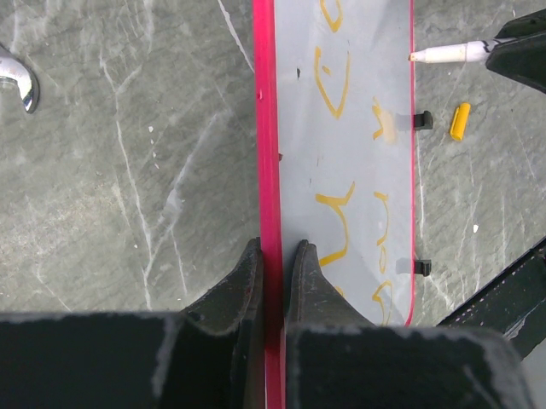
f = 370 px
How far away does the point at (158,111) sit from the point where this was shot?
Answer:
30.4 centimetres
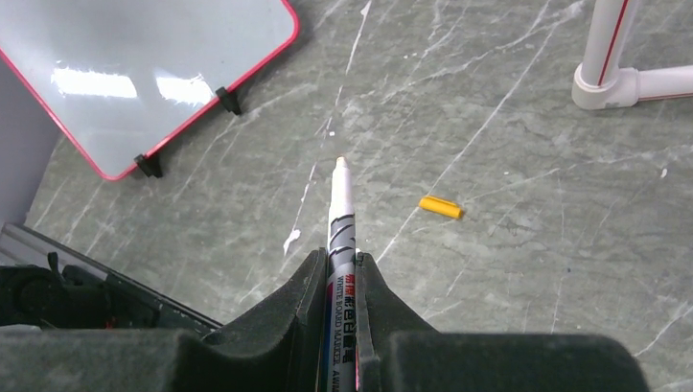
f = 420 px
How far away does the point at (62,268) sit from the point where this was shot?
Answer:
63.0 centimetres
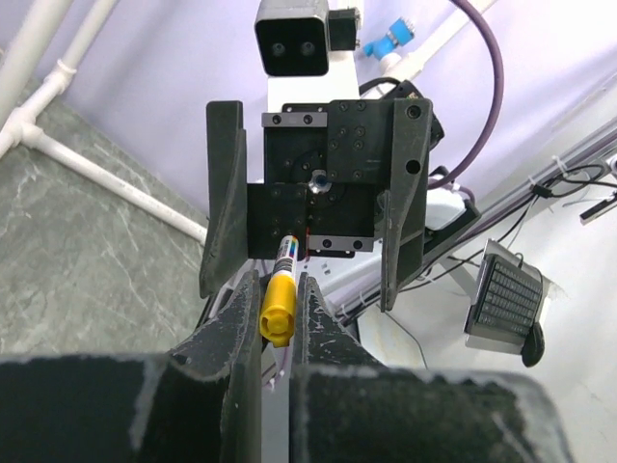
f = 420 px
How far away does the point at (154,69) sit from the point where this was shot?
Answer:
74.4 centimetres
